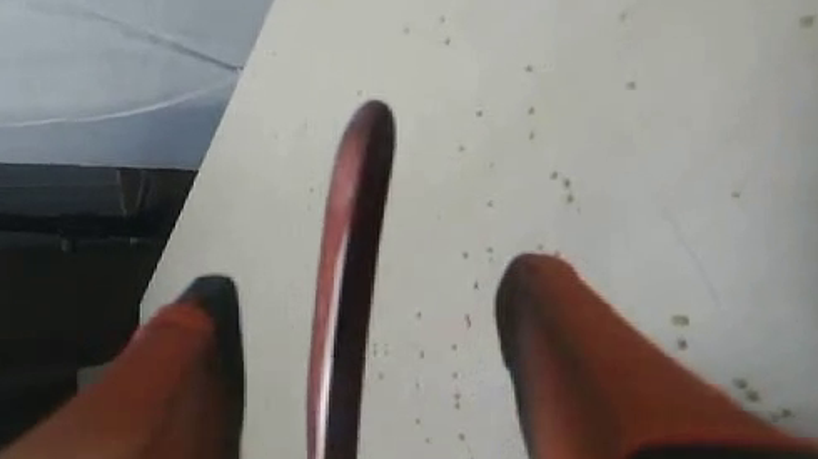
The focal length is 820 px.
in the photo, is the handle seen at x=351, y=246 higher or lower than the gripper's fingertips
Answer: higher
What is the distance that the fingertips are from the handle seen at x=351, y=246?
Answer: 2.9 cm
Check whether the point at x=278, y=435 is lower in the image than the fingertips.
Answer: yes
